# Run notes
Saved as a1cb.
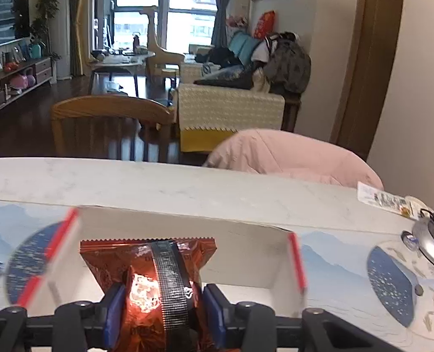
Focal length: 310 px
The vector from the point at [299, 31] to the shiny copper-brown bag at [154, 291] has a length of 8.2 ft.
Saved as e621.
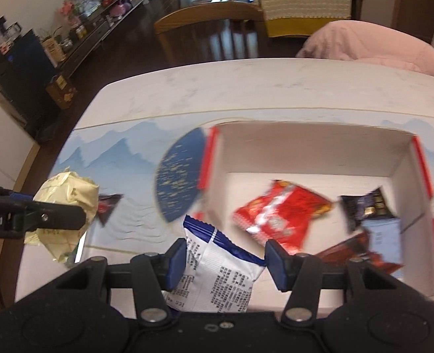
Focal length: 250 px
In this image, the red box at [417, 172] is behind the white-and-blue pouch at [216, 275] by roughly 0.4 ft.
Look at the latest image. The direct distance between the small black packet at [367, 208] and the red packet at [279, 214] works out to 0.4 ft.
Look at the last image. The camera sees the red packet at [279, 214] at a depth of 1.0 ft.
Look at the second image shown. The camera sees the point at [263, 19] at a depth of 2.5 ft.
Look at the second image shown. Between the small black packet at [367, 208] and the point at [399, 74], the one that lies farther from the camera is the point at [399, 74].
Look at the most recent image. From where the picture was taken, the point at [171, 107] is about 1.7 ft away.
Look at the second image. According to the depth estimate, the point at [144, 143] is 1.6 ft from the camera.
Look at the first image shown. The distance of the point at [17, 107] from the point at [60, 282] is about 12.4 ft.
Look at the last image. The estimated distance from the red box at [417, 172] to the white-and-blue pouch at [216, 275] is 0.9 ft.
